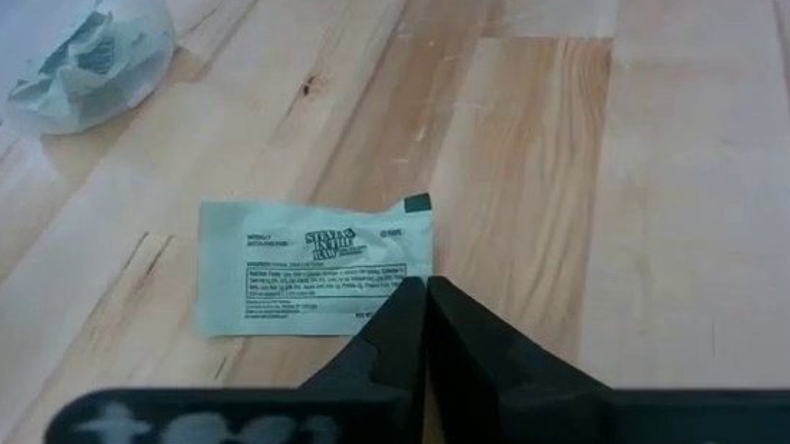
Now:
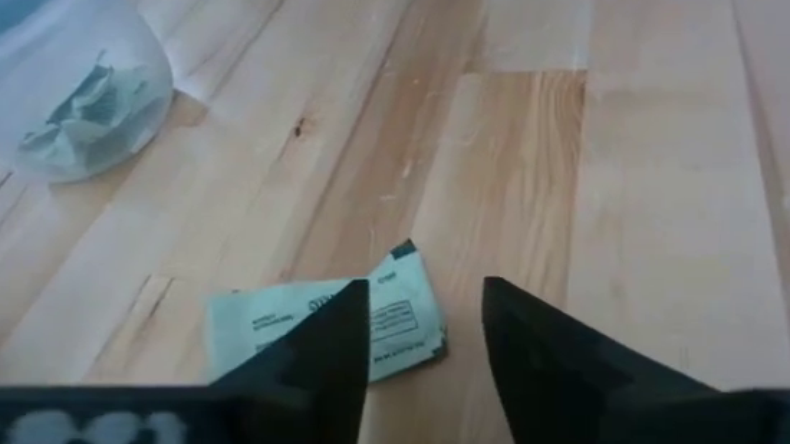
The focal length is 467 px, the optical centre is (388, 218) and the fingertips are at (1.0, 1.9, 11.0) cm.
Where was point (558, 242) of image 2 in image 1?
[579, 212]
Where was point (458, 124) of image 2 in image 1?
[476, 88]
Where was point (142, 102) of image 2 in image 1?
[142, 54]
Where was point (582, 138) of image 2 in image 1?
[607, 107]
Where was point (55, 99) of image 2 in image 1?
[49, 46]
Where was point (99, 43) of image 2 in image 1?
out of view
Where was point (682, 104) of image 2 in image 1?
[714, 76]
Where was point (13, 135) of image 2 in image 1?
[5, 82]
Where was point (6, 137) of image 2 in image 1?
out of view
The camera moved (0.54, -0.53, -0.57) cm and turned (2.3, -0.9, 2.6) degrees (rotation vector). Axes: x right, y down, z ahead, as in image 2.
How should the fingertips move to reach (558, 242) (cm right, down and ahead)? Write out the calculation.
Same point in image 1: (579, 212)
Lens distortion: small
With the camera's turn undone = (579, 212) rotated by (-2.3, 0.9, -2.6) degrees = (588, 222)
Shift in x = 588 - 558 = 30 px
Pixels from centre = 588 - 388 = 200 px
Depth = (focal length * move right - pixels from centre * move ahead) / shift = (467 * 0.54 - 200 * (-0.57)) / 30 = (252.18 - (-114)) / 30 = 366.18 / 30 = 12.2 cm
Right of the camera = (x - centre x) * depth / focal length = (558 - 388) * 12.2 / 467 = 4.4 cm
Down from the camera = (y - centre y) * depth / focal length = (242 - 218) * 12.2 / 467 = 0.6 cm
From the fingertips = (right, down, depth) - fingertips = (4.4, 0.6, 12.2) - (1.0, 1.9, 11.0) = (3.4, -1.3, 1.2) cm
Is that point where the fingertips would close? no
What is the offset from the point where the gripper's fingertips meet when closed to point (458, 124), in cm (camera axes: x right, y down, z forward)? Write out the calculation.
Same point in image 1: (476, 88)
Lens distortion: small
With the camera's turn undone = (476, 88) rotated by (-2.3, 0.9, -2.6) degrees = (477, 104)
Shift in y = 104 - 124 = -20 px
Pixels from centre = 104 - 218 = -114 px
Depth = (focal length * move down - pixels from centre * move ahead) / shift = (467 * (-0.53) - (-114) * (-0.57)) / (-20) = (-247.51 - 64.98) / (-20) = -312.49 / (-20) = 15.6 cm
Right of the camera = (x - centre x) * depth / focal length = (458 - 388) * 15.6 / 467 = 2.3 cm
Down from the camera = (y - centre y) * depth / focal length = (124 - 218) * 15.6 / 467 = -3.1 cm
From the fingertips = (right, down, depth) - fingertips = (2.3, -3.1, 15.6) - (1.0, 1.9, 11.0) = (1.3, -5.0, 4.6) cm
Is that point where the fingertips would close? no
